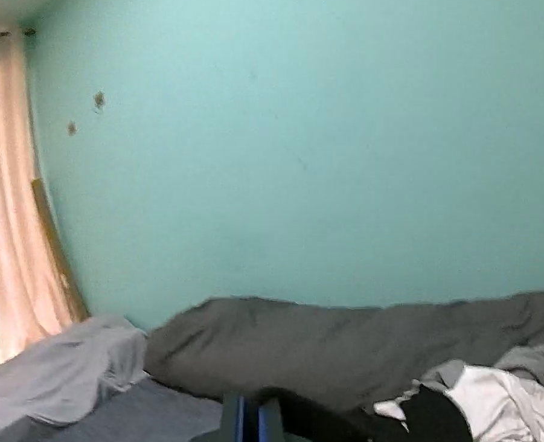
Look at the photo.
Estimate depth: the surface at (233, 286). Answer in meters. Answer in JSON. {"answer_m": 1.191}
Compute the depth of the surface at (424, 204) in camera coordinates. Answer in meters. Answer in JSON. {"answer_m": 0.863}
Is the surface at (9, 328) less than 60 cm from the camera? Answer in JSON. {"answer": false}
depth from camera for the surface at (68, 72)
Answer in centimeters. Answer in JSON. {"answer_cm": 151.1}
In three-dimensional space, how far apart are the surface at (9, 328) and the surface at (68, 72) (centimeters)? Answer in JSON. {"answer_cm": 126.4}
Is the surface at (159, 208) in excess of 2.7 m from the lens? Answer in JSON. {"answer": false}
